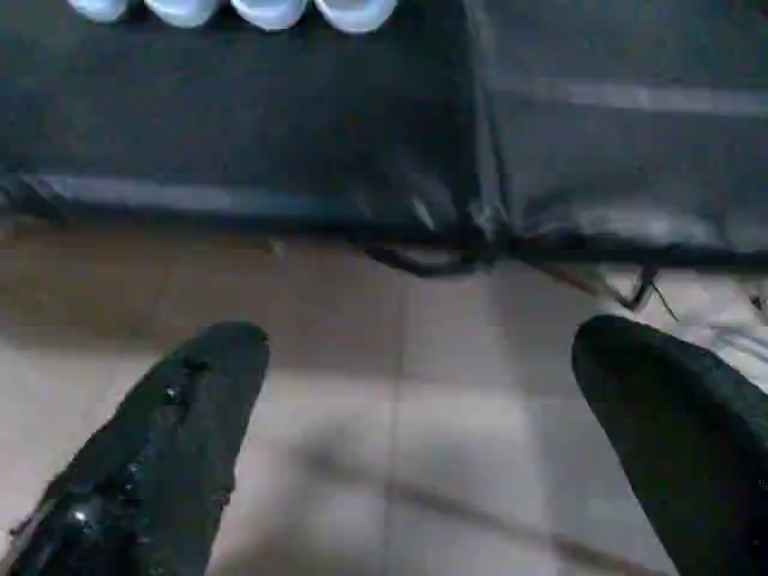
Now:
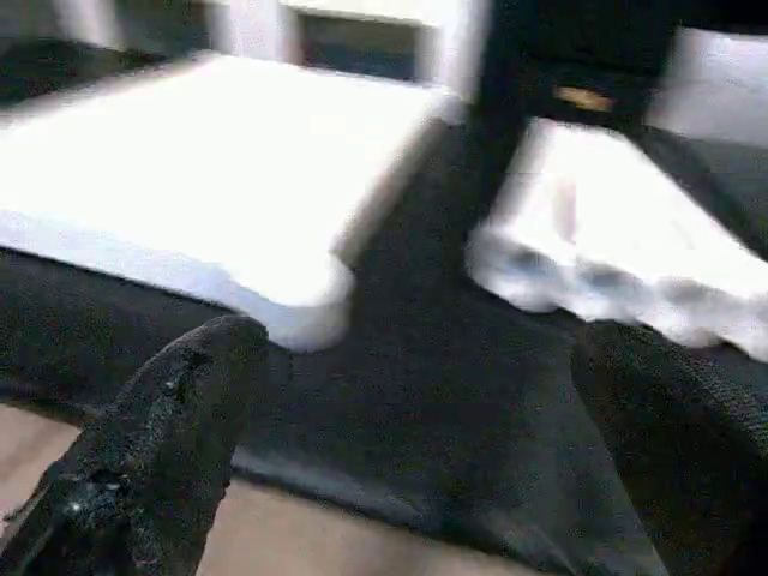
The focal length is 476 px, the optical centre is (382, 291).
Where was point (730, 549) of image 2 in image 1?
on the gripper
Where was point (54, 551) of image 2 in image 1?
on the gripper
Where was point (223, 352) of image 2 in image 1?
on the gripper
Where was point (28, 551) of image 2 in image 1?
on the gripper
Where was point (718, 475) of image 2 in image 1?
on the gripper
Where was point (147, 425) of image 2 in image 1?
on the gripper
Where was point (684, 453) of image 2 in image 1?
on the gripper
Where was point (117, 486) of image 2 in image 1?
on the gripper
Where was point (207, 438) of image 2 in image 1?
on the gripper
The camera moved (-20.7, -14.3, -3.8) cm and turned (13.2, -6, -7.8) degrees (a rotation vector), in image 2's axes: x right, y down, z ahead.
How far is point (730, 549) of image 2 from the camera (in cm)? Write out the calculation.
In image 1: it moves with the camera, so can't triangulate
Estimated depth ≈ 7.3 cm
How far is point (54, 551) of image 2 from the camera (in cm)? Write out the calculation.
In image 1: it moves with the camera, so can't triangulate
Estimated depth ≈ 5.0 cm
